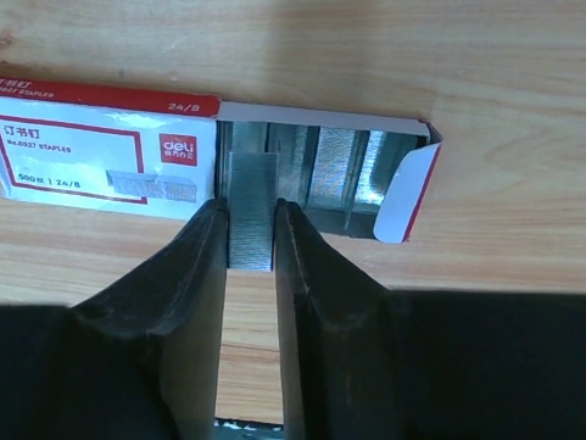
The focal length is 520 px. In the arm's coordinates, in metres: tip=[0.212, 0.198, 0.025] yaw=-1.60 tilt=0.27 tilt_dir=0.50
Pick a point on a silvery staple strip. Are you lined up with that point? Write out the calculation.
Silvery staple strip: at (251, 180)
Going straight down, the gripper lands at: (236, 181)
Error right in the image ≈ 0.007 m
Error up in the image ≈ 0.014 m
Image right, in the arm's axes = (cos(yaw), sin(yaw)) = (cos(-1.60), sin(-1.60)) = (-0.029, -1.000)
Image up, in the arm's axes = (-sin(yaw), cos(yaw)) = (1.000, -0.029)
Move = error right × image right + error up × image up = 0.007 × (-0.029, -1.000) + 0.014 × (1.000, -0.029) = (0.014, -0.007) m
Goal = tip + move = (0.212, 0.198) + (0.014, -0.007) = (0.226, 0.191) m
Length of the move = √(0.014² + (-0.007)²) = 0.016 m
Lined up (within 0.02 m)? 0.016 < 0.02, so yes
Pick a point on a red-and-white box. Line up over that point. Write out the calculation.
Red-and-white box: at (67, 154)
Going straight down, the gripper lands at: (236, 181)
Error right in the image ≈ -0.046 m
Error up in the image ≈ 0.017 m
Image right, in the arm's axes = (cos(yaw), sin(yaw)) = (cos(-1.60), sin(-1.60)) = (-0.029, -1.000)
Image up, in the arm's axes = (-sin(yaw), cos(yaw)) = (1.000, -0.029)
Move = error right × image right + error up × image up = -0.046 × (-0.029, -1.000) + 0.017 × (1.000, -0.029) = (0.018, 0.046) m
Goal = tip + move = (0.212, 0.198) + (0.018, 0.046) = (0.230, 0.244) m
Length of the move = √(0.018² + 0.046²) = 0.049 m
Lined up already (within 0.02 m)? 0.049 ≥ 0.02, so no
